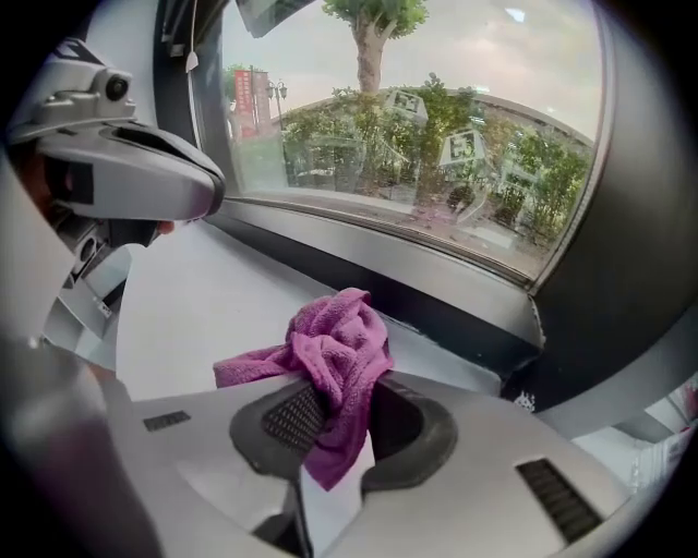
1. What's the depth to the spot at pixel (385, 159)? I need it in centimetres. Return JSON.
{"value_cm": 16.6}
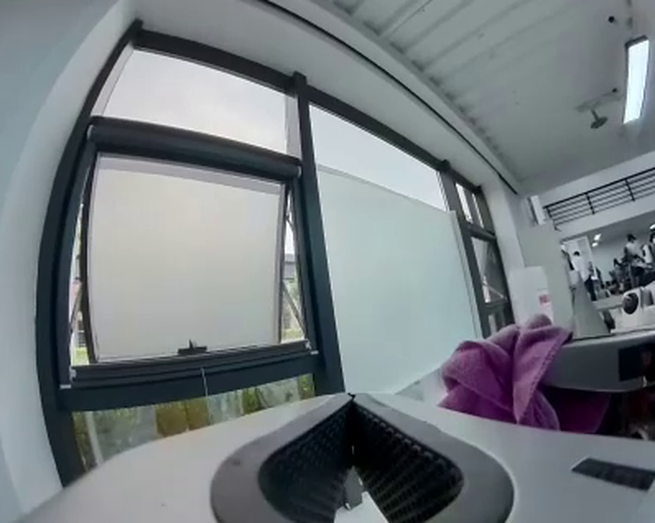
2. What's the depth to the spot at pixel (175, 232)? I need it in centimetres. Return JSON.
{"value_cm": 89.9}
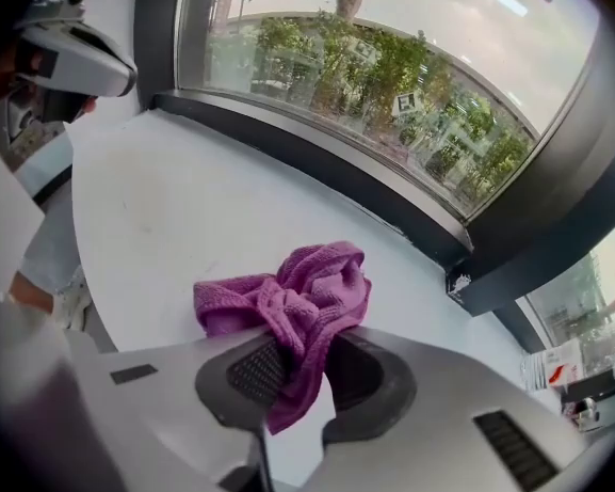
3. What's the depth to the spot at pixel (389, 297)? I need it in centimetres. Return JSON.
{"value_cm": 16.7}
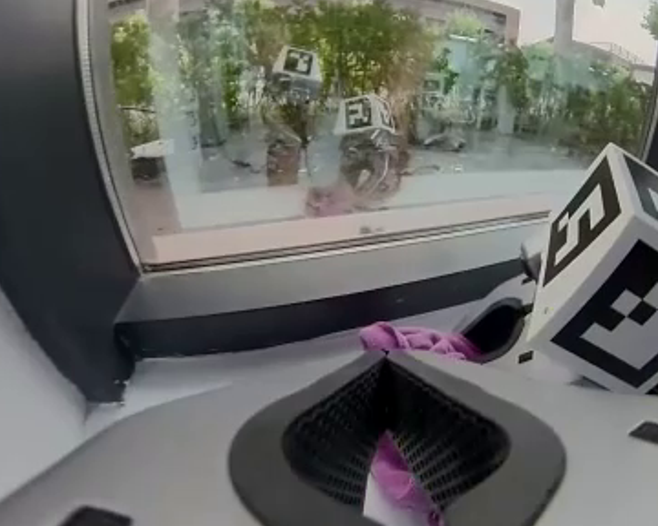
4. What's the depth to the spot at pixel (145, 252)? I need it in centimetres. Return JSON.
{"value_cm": 29.8}
